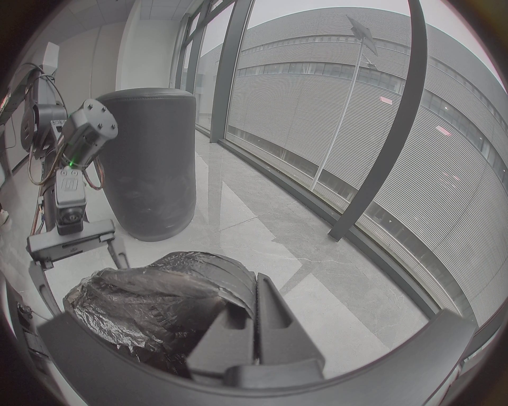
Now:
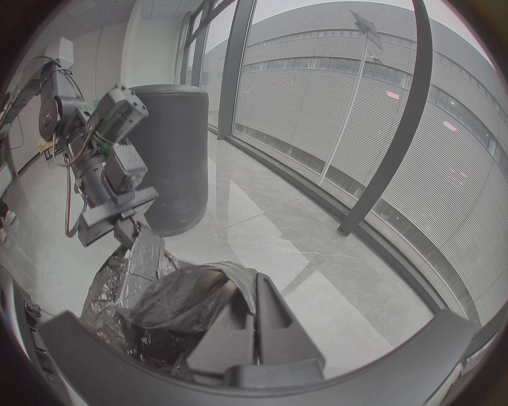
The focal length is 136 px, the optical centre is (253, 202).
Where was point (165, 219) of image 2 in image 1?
[151, 224]
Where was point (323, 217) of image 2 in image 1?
[313, 222]
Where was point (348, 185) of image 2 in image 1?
[341, 189]
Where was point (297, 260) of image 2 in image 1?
[286, 267]
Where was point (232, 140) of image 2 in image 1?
[224, 144]
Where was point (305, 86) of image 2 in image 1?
[297, 90]
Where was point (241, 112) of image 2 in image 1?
[235, 116]
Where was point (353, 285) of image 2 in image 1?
[343, 291]
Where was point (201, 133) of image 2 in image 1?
[188, 137]
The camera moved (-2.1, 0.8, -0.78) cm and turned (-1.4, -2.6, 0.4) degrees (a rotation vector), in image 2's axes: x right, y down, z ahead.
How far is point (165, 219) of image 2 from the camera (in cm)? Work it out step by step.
Match in image 1: (151, 224)
Lens distortion: too large to triangulate
Depth by eye ~ 37.6 cm
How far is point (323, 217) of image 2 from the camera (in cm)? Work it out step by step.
Match in image 1: (313, 222)
Lens distortion: small
Without the rotation = (313, 222) rotated by (1.4, 2.6, -0.4) degrees = (320, 219)
Disparity in x = 320 - 323 = -3 px, too small to triangulate
Depth by eye ~ 66.4 cm
